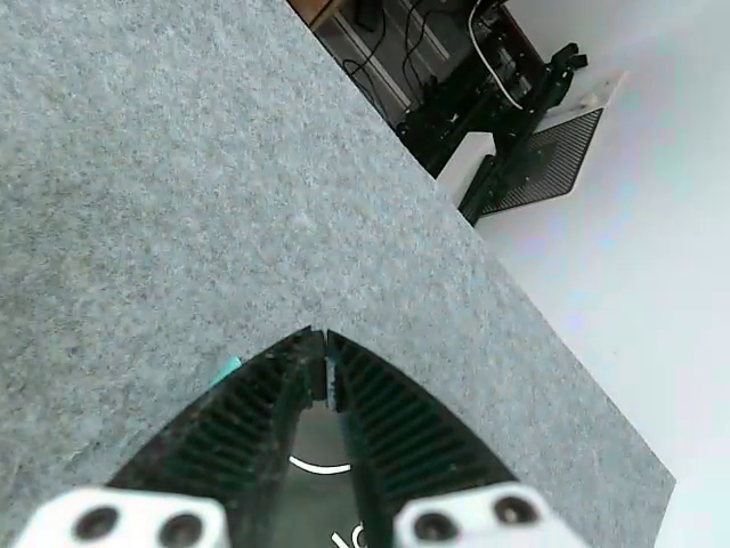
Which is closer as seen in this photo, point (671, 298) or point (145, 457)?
point (145, 457)

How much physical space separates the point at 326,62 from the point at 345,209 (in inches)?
4.29

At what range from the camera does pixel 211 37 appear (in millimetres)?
334

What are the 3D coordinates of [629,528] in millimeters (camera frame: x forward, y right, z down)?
(484, 253, 242)

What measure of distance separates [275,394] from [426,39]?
1514 millimetres

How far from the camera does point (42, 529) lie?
0.232 feet

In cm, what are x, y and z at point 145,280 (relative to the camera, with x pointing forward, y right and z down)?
(29.2, -12.0, 0.7)

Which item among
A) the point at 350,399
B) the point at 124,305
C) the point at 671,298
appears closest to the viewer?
the point at 350,399

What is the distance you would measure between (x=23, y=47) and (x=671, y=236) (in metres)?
0.845

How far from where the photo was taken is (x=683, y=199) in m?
0.837

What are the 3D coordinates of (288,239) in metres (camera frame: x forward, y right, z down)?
(0.344, -0.047, -0.019)

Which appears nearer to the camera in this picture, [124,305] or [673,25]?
[124,305]

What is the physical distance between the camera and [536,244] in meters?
1.025

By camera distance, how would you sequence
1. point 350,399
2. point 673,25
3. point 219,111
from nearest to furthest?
point 350,399
point 219,111
point 673,25

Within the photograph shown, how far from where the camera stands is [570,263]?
915mm

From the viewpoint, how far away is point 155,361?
0.289 meters

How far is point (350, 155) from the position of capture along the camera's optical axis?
380 mm

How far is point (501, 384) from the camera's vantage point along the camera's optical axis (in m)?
0.426

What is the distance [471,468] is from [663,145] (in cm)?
106.6

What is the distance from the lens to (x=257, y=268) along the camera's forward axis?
329 millimetres

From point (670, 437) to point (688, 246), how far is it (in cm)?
31.1

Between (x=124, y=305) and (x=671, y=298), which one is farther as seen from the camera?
(x=671, y=298)

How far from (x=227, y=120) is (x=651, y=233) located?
74.6cm
